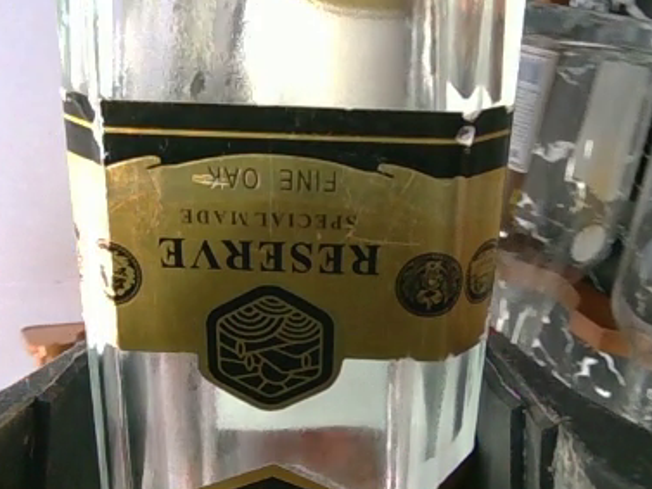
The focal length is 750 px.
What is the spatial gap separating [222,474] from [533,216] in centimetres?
42.9

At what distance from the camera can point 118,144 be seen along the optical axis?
0.096 m

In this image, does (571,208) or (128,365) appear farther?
(571,208)

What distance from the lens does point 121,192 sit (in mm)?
98

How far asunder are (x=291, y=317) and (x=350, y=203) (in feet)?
0.059

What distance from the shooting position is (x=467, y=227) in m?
0.103

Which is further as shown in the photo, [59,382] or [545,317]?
[545,317]

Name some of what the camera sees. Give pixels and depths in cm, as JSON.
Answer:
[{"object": "wine bottle", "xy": [286, 184], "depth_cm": 9.9}]

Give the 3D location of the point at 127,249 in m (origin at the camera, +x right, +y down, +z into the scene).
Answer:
(-0.026, 0.001, 0.100)

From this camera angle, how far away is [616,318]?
442mm

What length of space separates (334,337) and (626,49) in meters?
0.361

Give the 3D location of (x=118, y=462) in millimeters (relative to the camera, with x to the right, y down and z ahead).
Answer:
(-31, 32, 110)

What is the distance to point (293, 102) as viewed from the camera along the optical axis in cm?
9.6

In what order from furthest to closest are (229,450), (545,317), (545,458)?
(545,317)
(229,450)
(545,458)

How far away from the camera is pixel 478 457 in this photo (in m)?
0.119

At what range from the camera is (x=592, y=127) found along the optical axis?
1.513 feet

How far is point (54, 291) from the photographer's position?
2.603ft

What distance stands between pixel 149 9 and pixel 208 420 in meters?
0.057
